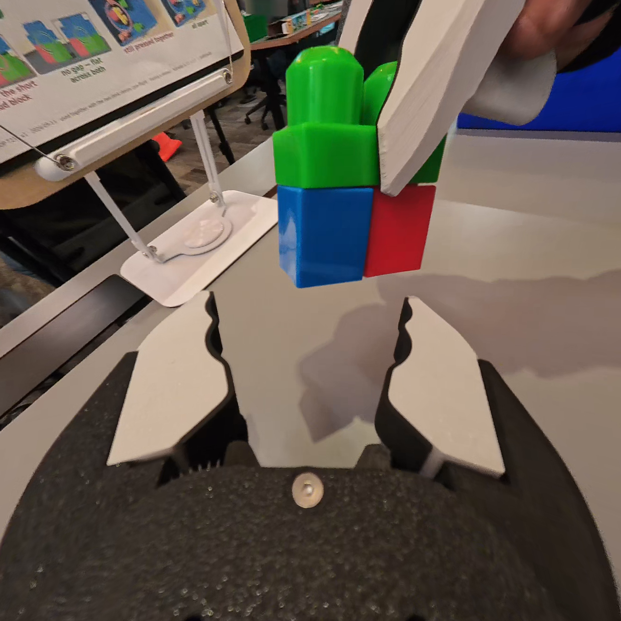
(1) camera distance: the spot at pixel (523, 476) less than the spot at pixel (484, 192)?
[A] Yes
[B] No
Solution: [A]
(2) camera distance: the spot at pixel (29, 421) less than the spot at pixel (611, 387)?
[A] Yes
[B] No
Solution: [B]
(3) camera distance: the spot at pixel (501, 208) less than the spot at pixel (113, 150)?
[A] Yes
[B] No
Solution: [B]
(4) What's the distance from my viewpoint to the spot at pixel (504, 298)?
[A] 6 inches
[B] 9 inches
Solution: [B]
